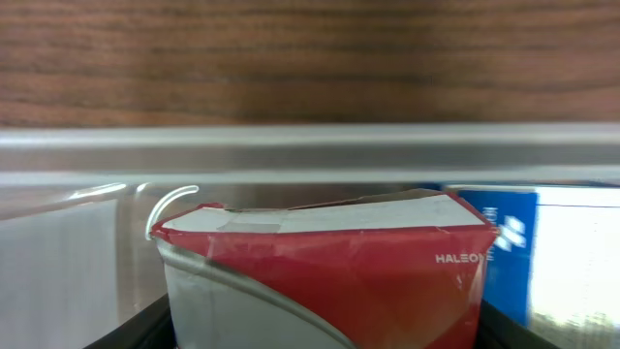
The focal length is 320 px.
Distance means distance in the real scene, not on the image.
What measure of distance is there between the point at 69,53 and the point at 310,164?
11.0cm

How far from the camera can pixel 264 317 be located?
0.061 metres

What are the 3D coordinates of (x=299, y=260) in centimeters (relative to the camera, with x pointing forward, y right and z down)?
(5.9, -0.2, 1.6)

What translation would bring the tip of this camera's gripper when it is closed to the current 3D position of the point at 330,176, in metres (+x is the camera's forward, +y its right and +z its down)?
(0.035, 0.008, -0.033)

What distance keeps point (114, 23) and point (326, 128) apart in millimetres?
97

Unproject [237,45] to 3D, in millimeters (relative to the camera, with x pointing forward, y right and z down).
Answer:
(128, -31, -53)

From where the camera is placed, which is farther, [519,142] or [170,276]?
[519,142]

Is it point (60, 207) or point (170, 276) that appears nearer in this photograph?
point (170, 276)

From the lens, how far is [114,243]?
0.438ft

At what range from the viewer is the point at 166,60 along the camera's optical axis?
0.422 ft

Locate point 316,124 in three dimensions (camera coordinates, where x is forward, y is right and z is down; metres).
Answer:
(0.129, 0.001, -0.021)

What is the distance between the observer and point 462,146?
128 mm

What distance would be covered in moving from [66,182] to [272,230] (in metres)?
0.119

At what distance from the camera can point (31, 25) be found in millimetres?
129

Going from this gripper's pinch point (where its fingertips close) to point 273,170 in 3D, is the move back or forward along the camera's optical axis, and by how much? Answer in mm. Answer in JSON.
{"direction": "forward", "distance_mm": 35}

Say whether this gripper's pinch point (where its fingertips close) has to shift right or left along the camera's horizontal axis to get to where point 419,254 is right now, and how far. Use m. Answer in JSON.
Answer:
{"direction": "right", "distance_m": 0.021}

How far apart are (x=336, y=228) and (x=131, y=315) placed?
121mm

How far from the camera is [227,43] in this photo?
0.128 metres

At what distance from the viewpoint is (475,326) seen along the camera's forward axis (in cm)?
6.2

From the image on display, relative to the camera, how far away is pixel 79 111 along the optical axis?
0.131 m

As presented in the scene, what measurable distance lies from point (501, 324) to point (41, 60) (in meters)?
0.182

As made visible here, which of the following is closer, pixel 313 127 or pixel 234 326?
pixel 234 326

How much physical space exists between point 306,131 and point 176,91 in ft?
0.184

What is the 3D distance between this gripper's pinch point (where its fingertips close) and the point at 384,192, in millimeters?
52

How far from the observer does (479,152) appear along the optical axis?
0.128 m
